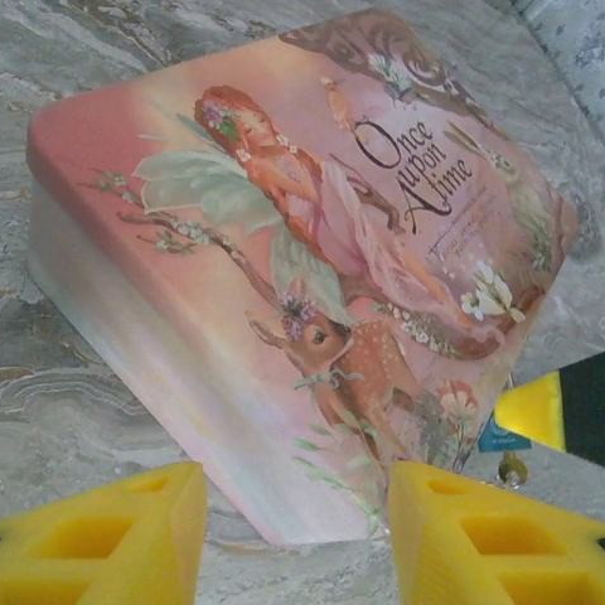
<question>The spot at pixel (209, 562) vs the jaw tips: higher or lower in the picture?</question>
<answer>Lower.</answer>
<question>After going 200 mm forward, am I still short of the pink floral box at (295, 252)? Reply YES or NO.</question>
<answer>NO.</answer>
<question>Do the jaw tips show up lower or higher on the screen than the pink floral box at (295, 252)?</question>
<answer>Lower.</answer>
